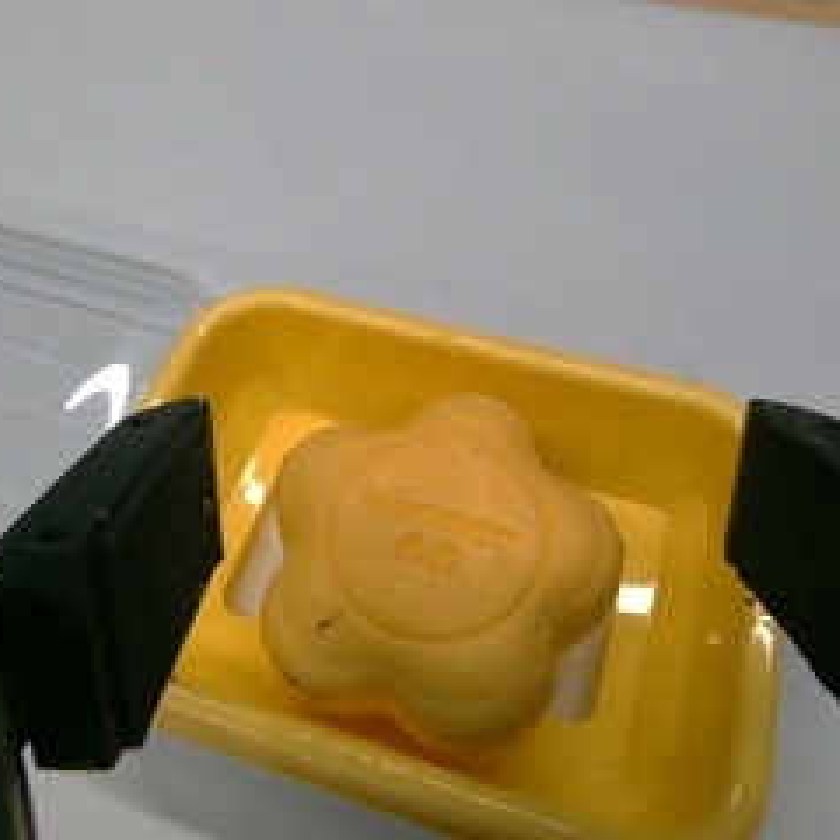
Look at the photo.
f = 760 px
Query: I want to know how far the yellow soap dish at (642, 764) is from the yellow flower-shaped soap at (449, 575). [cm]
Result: 5.6 centimetres
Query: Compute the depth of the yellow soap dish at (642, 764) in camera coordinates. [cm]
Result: 14.2 centimetres
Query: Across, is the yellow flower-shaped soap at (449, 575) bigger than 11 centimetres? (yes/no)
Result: no
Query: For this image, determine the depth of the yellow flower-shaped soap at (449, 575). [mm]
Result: 125 millimetres
